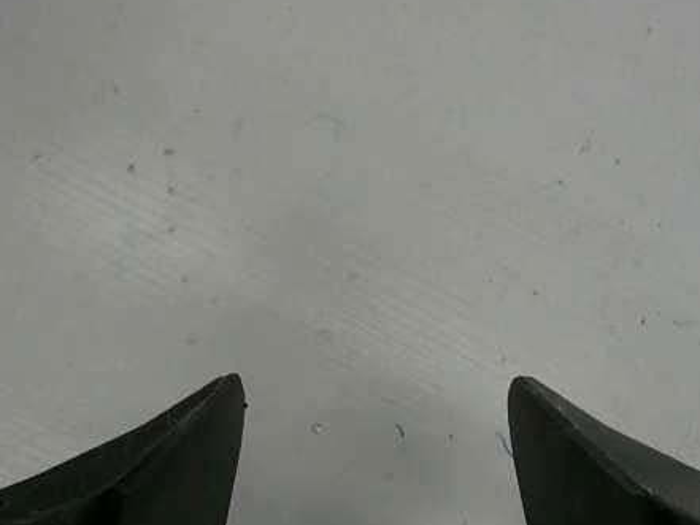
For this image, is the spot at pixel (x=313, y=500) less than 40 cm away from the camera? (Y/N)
Y

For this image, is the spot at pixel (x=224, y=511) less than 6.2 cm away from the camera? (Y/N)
N

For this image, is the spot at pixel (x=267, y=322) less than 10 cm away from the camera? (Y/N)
N

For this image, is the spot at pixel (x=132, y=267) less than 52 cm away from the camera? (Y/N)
Y

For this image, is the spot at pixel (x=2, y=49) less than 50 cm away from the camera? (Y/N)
Y

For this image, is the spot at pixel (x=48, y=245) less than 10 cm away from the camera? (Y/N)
N

